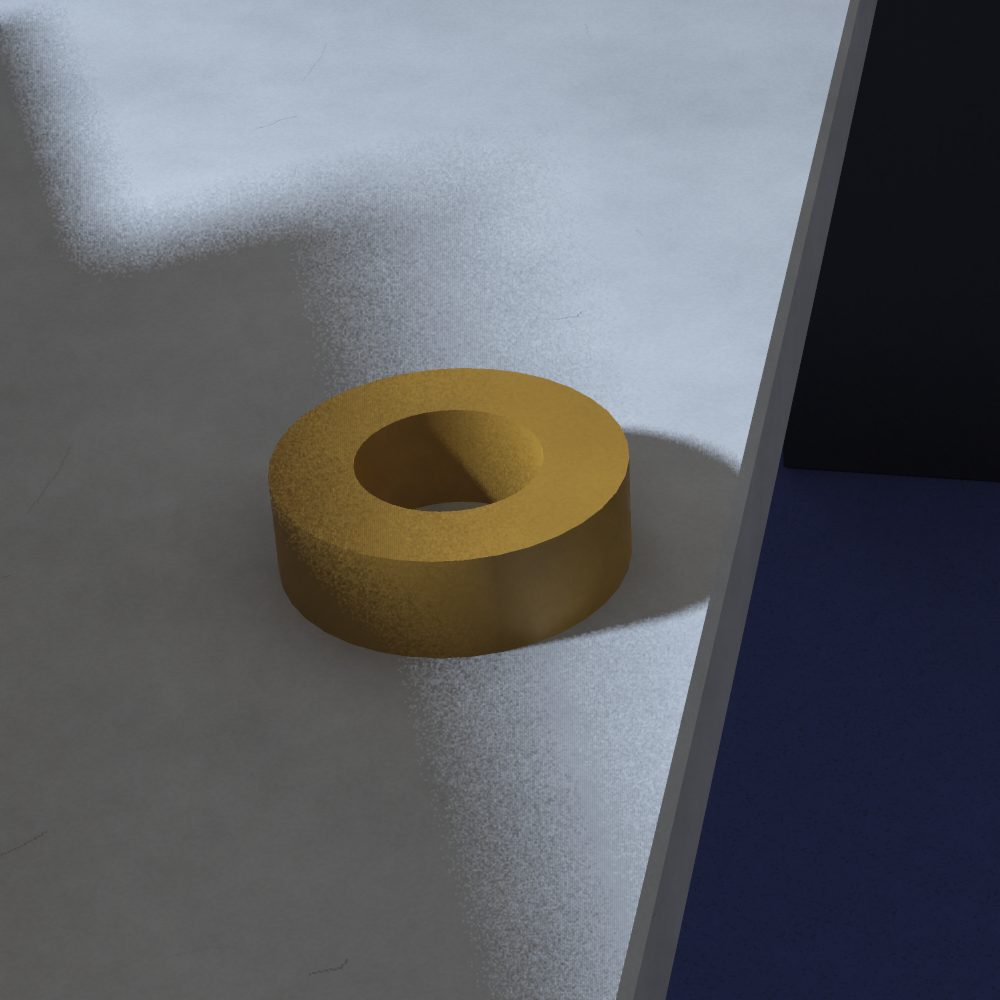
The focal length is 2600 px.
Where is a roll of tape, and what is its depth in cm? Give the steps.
Location: (451, 558)
Edges: (273, 522), (630, 503)
Apparent size = √((630 − 273)² + (522 − 503)²) = 358 px
Physical size ≈ 5.9 cm
Depth = focal length × physical size / apparent size = 2600 × 5.9 / 358 = 42.8 cm
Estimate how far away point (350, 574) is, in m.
0.42
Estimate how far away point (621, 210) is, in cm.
55.2
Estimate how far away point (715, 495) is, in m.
0.46
